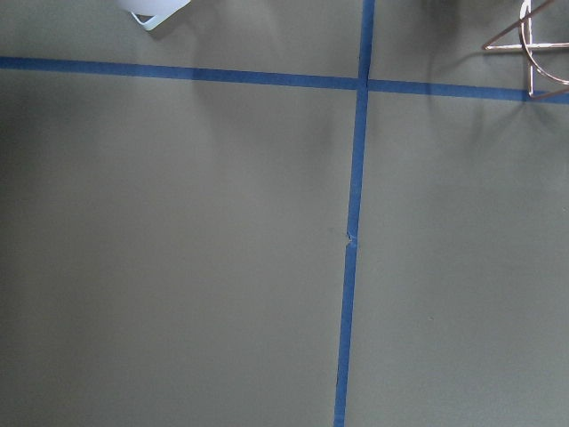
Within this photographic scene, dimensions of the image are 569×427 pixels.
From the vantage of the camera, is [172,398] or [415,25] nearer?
[415,25]

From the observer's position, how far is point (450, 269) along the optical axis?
0.371 m

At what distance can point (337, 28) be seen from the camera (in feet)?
1.143

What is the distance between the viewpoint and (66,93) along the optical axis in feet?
1.139

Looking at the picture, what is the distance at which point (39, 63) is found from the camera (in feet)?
1.129

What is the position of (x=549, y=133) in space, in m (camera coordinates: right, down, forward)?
(0.233, -0.072, 0.362)

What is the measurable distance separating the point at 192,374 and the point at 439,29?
1.217ft

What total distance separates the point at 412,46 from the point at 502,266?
0.688ft

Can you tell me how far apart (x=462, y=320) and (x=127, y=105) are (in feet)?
1.152

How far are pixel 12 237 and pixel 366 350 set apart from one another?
12.93 inches

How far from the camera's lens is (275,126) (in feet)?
1.164

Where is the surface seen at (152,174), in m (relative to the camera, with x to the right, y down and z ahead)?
(-0.114, -0.035, 0.356)

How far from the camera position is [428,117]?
1.174 ft

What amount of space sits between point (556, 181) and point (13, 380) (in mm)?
516

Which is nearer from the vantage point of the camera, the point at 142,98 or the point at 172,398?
the point at 142,98

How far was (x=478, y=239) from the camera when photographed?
1.213 ft

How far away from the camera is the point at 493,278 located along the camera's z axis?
1.225ft

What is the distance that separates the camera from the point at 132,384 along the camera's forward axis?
37.2cm

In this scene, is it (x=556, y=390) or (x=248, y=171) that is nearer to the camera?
(x=248, y=171)

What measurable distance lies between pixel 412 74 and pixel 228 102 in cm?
15.8

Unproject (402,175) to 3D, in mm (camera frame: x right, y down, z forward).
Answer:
(103, -35, 362)
